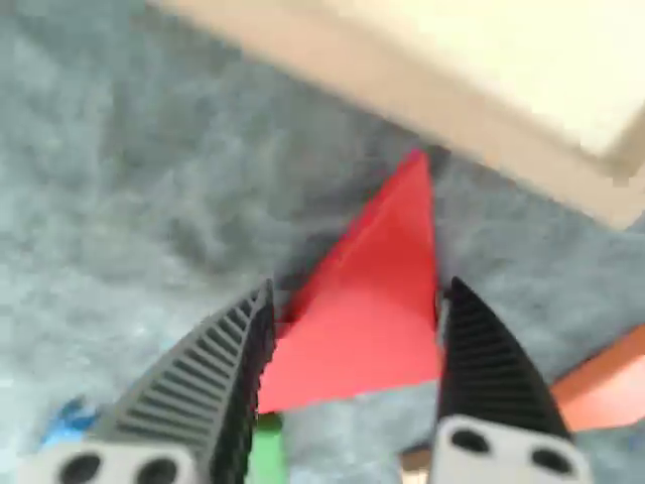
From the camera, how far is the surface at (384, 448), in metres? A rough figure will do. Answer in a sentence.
The range from the camera to the surface at (384, 448) is 0.17 metres.

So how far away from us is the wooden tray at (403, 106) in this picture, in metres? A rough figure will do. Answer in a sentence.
The image puts the wooden tray at (403, 106) at a depth of 0.10 metres.

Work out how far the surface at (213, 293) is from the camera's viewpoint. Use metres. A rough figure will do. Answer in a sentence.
The camera sees the surface at (213, 293) at a depth of 0.12 metres.

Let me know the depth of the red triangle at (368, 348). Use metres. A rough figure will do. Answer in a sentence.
The z-distance from the camera to the red triangle at (368, 348) is 0.13 metres.

